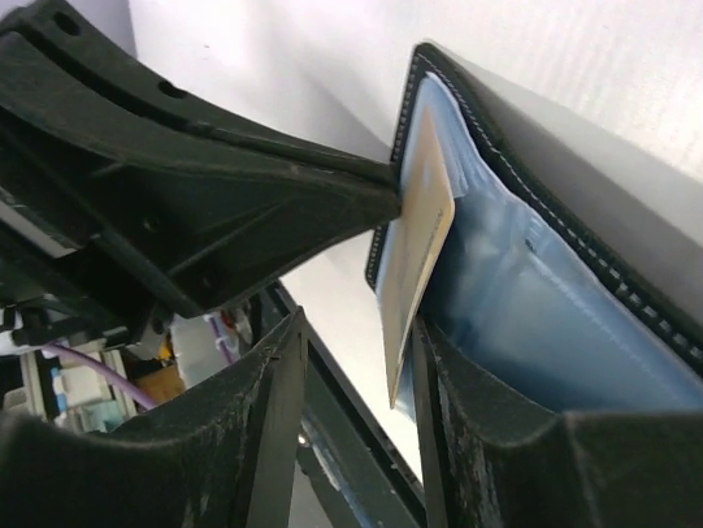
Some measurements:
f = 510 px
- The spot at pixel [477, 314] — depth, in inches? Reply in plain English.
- Approximately 5.4 inches.
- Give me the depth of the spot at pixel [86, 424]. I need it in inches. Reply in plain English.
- 86.4 inches, roughly.
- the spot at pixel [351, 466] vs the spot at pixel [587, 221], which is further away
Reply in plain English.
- That's the spot at pixel [351, 466].
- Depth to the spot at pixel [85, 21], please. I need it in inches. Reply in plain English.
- Somewhere near 6.3 inches.
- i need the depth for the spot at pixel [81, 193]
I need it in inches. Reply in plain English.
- 5.8 inches.
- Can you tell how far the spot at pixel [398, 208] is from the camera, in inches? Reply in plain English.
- 6.8 inches or so.
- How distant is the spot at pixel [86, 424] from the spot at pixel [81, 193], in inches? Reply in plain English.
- About 94.3 inches apart.
